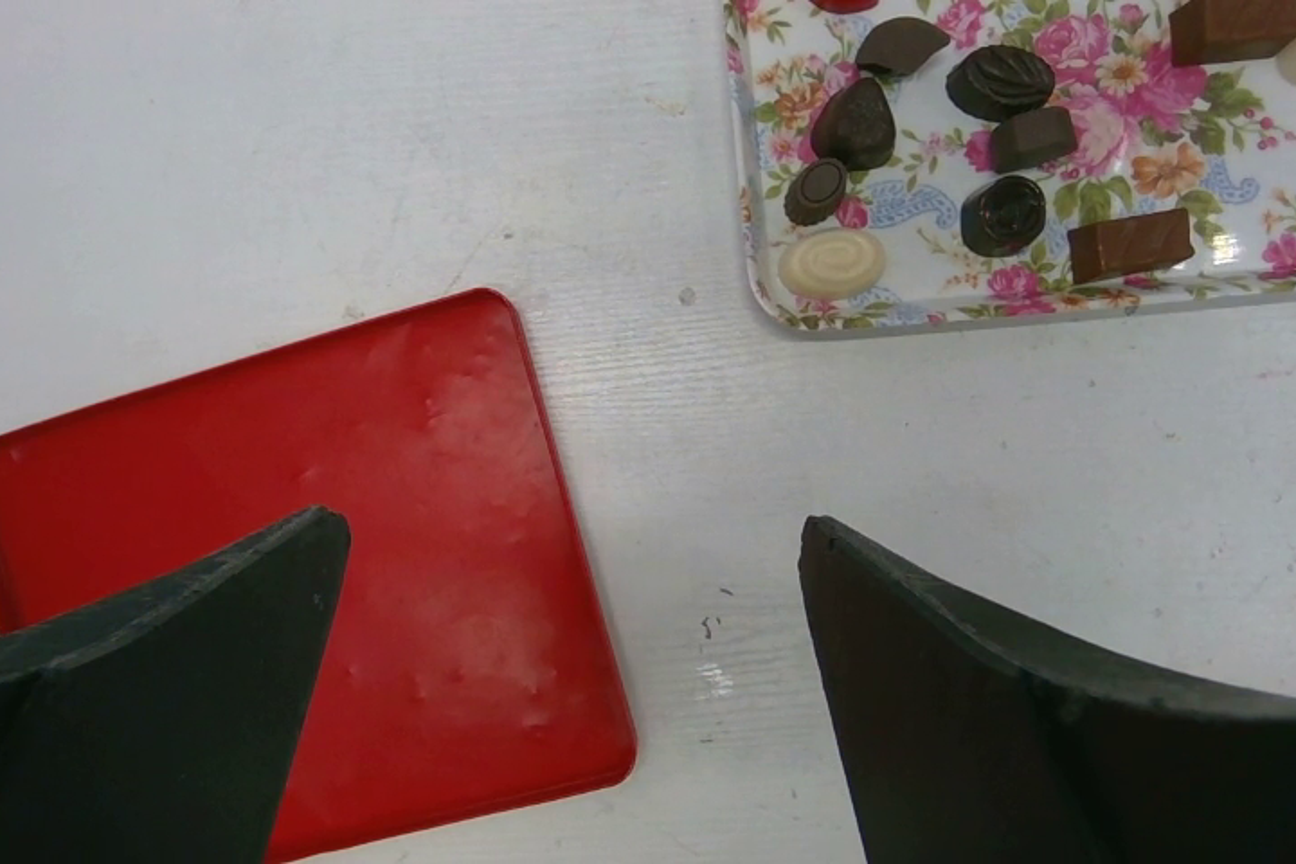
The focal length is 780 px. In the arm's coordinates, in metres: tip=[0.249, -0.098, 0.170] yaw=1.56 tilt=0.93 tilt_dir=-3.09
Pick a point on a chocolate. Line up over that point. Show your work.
Chocolate: at (1136, 243)
Going straight down, the gripper lands at: (619, 500)
Offset right in the picture: about 0.188 m
Offset up in the picture: about 0.095 m
Picture right, in the arm's axes = (cos(yaw), sin(yaw)) = (cos(1.56), sin(1.56)) = (0.011, 1.000)
Picture up, in the arm's axes = (-sin(yaw), cos(yaw)) = (-1.000, 0.011)
Move = offset right * picture right + offset up * picture up = 0.188 * (0.011, 1.000) + 0.095 * (-1.000, 0.011) = (-0.093, 0.189) m
Target = tip + move = (0.249, -0.098) + (-0.093, 0.189) = (0.156, 0.091) m
Length of the move = sqrt((-0.093)^2 + 0.189^2) = 0.211 m
Lined up before the move (within 0.02 m)? 0.211 >= 0.02, so no
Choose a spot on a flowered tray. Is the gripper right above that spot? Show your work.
Flowered tray: at (1232, 144)
Going straight down, the gripper lands at: (619, 500)
Offset right in the picture: about 0.228 m
Offset up in the picture: about 0.133 m
Picture right, in the arm's axes = (cos(yaw), sin(yaw)) = (cos(1.56), sin(1.56)) = (0.011, 1.000)
Picture up, in the arm's axes = (-sin(yaw), cos(yaw)) = (-1.000, 0.011)
Move = offset right * picture right + offset up * picture up = 0.228 * (0.011, 1.000) + 0.133 * (-1.000, 0.011) = (-0.130, 0.229) m
Target = tip + move = (0.249, -0.098) + (-0.130, 0.229) = (0.119, 0.131) m
Length of the move = sqrt((-0.130)^2 + 0.229^2) = 0.263 m
Lined up (within 0.02 m)? 0.263 >= 0.02, so no
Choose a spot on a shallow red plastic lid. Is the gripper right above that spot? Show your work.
Shallow red plastic lid: at (378, 422)
Going straight down, the gripper lands at: (619, 500)
Offset right in the picture: about -0.098 m
Offset up in the picture: about 0.032 m
Picture right, in the arm's axes = (cos(yaw), sin(yaw)) = (cos(1.56), sin(1.56)) = (0.011, 1.000)
Picture up, in the arm's axes = (-sin(yaw), cos(yaw)) = (-1.000, 0.011)
Move = offset right * picture right + offset up * picture up = -0.098 * (0.011, 1.000) + 0.032 * (-1.000, 0.011) = (-0.033, -0.098) m
Target = tip + move = (0.249, -0.098) + (-0.033, -0.098) = (0.216, -0.196) m
Length of the move = sqrt((-0.033)^2 + (-0.098)^2) = 0.103 m
Lined up (within 0.02 m)? 0.103 >= 0.02, so no
